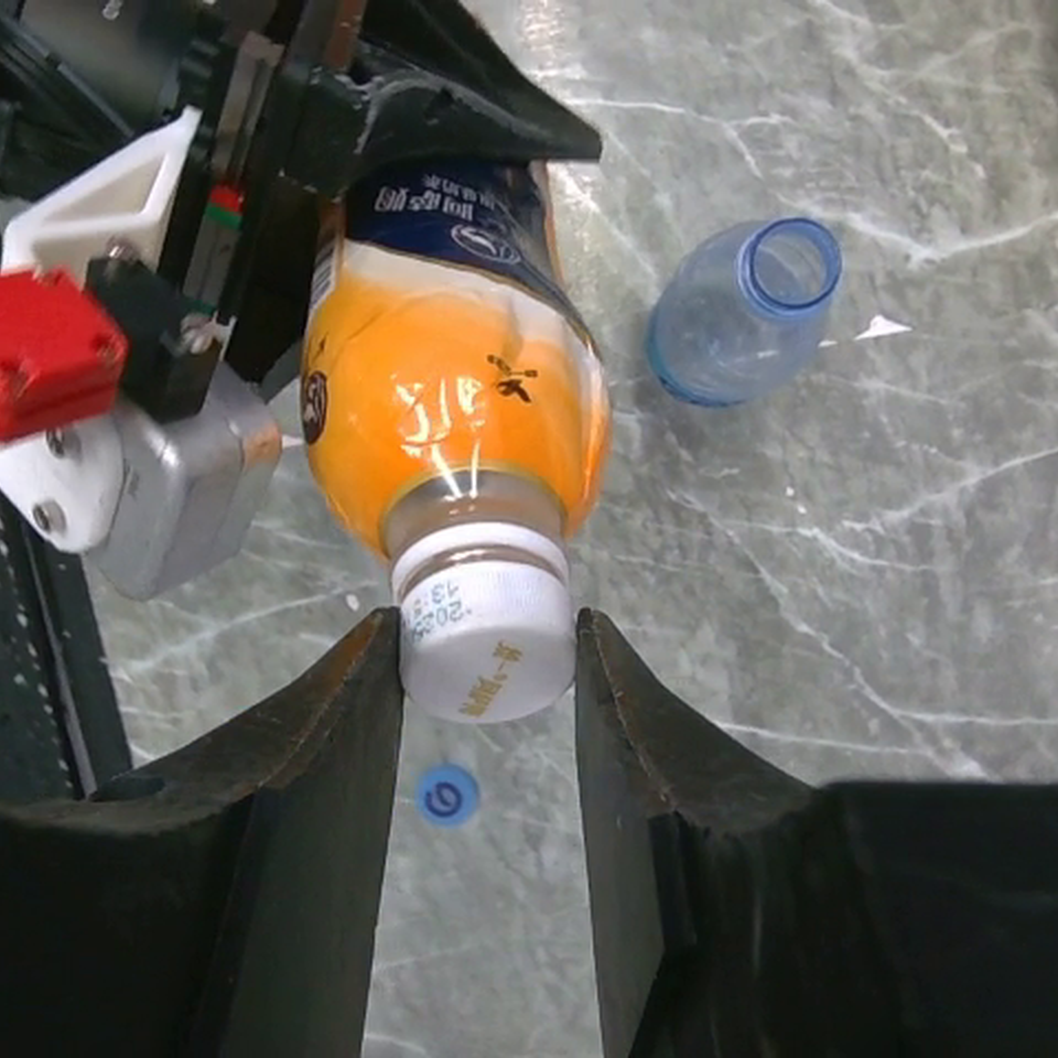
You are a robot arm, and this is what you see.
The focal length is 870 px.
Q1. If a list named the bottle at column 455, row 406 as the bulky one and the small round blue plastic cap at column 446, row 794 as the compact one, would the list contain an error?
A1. no

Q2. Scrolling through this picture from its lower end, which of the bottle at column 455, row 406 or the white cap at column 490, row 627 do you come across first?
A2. the white cap

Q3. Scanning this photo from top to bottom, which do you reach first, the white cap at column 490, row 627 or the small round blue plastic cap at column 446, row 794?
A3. the white cap

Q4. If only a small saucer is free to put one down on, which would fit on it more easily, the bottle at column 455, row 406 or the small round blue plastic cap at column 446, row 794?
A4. the small round blue plastic cap

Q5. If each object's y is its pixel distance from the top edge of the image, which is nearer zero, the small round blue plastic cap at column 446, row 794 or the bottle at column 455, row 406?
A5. the bottle

